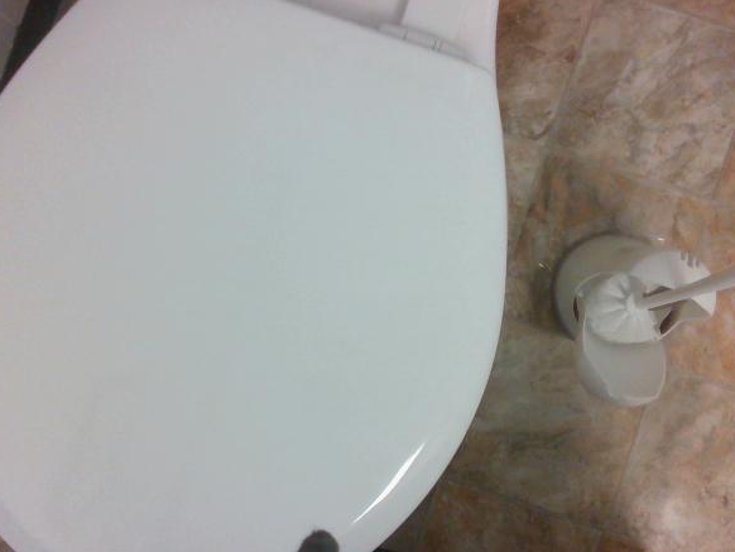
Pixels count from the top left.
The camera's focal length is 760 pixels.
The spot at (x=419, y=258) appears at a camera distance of 48.4 cm.
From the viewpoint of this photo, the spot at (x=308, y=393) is 47.4 cm away.
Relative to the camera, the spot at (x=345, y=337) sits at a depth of 47.7 cm.
